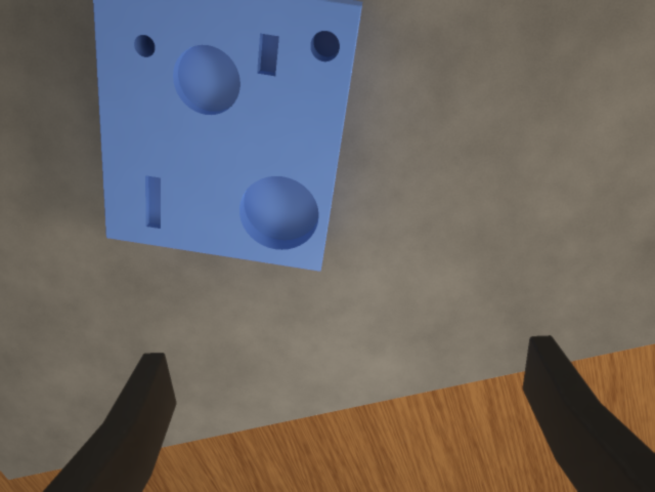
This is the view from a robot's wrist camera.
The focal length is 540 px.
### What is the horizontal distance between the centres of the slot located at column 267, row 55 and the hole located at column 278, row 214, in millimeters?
92

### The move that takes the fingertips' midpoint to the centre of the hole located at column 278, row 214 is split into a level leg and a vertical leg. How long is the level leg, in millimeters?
56

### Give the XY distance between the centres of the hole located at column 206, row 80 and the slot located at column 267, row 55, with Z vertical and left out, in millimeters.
37

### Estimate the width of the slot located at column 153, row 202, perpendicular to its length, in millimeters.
9

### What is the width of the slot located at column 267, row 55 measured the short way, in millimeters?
10

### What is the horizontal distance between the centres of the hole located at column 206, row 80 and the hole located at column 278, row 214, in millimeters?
86

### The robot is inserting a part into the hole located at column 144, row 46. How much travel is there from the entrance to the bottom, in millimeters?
19

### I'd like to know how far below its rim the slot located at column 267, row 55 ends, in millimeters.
9

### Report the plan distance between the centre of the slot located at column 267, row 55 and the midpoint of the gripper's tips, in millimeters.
79

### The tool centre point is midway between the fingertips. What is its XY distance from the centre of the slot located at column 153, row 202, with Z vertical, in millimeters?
127

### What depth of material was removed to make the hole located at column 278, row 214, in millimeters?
14

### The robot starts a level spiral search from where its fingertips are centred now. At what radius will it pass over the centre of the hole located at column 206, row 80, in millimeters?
97

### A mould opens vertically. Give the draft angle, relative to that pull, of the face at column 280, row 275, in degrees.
90

